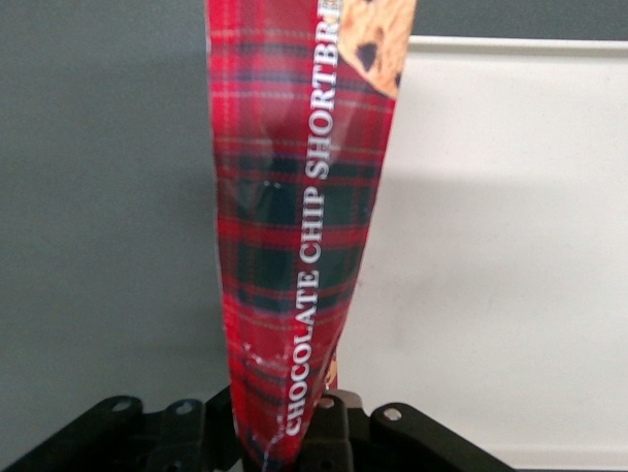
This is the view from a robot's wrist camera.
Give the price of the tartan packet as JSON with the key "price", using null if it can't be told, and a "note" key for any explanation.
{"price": null, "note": "The price can't be told from the photo."}
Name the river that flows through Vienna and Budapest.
The Danube
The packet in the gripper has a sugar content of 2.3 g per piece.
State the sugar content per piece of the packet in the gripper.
2.3 g per piece
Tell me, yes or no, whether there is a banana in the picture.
No, there isn't.
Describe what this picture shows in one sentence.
A black gripper holds a shiny red and dark green tartan packet of chocolate chip shortbread, with a white tray-like surface and a grey surface behind it.
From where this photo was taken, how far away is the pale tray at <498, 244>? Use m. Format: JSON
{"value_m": 0.224}
